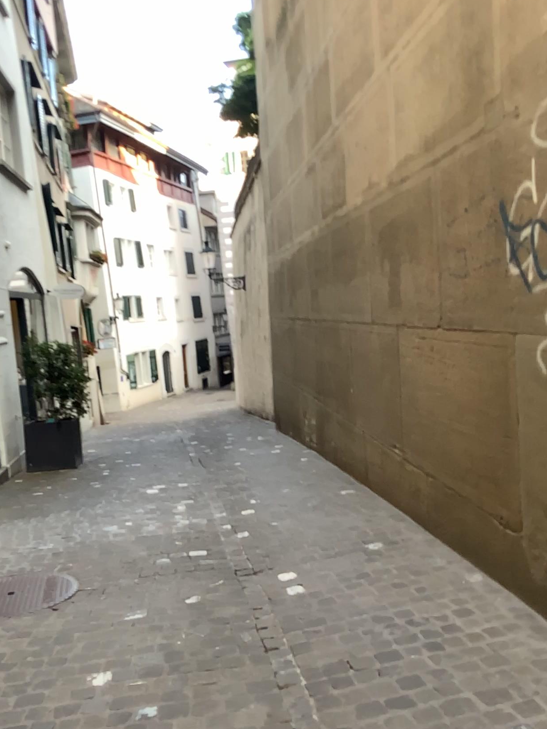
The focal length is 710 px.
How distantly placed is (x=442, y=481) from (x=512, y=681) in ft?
5.60

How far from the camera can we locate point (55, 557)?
452cm

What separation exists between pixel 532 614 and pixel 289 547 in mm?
1666

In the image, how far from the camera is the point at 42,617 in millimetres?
3488

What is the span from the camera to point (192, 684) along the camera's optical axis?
269cm

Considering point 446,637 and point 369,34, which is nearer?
point 446,637

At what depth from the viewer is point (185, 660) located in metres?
2.89

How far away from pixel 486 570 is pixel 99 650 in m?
1.88

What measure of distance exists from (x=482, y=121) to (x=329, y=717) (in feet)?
8.37

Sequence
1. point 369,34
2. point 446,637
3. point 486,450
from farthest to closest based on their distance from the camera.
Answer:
point 369,34
point 486,450
point 446,637

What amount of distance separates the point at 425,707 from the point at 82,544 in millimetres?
2982

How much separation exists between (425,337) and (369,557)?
132 cm

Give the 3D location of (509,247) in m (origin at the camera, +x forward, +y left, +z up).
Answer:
(2.95, -0.98, 0.48)

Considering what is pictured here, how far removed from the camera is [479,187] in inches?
130

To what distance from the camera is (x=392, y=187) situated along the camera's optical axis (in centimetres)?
466

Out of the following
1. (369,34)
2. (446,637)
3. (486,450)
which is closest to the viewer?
(446,637)

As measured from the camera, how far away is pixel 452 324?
376 centimetres

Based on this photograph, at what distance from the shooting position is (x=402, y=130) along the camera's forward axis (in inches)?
172

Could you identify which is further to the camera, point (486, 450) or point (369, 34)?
point (369, 34)

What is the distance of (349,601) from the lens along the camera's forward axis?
338 cm

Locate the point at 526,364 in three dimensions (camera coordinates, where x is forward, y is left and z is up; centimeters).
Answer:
(303, -107, 0)

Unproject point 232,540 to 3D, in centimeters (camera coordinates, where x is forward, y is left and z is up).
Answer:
(459, 26, -114)
